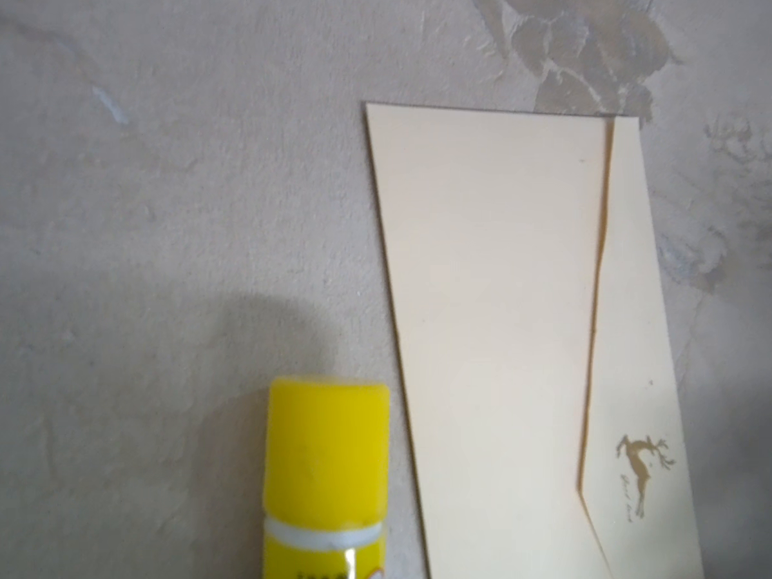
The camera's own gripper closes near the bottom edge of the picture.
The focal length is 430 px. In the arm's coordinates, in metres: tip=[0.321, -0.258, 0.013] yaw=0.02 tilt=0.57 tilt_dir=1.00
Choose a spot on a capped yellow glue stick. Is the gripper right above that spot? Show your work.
Capped yellow glue stick: at (325, 474)
Going straight down, the gripper lands at: (318, 575)
Gap right in the picture: about -0.004 m
Gap up in the picture: about 0.025 m
Picture right, in the arm's axes = (cos(yaw), sin(yaw)) = (cos(0.02), sin(0.02)) = (1.000, 0.020)
Picture up, in the arm's axes = (-sin(yaw), cos(yaw)) = (-0.020, 1.000)
Move = gap right * picture right + gap up * picture up = -0.004 * (1.000, 0.020) + 0.025 * (-0.020, 1.000) = (-0.005, 0.025) m
Target = tip + move = (0.321, -0.258) + (-0.005, 0.025) = (0.316, -0.233) m
Distance to move = sqrt((-0.005)^2 + 0.025^2) = 0.025 m
Lined up (within 0.02 m)? 0.025 >= 0.02, so no
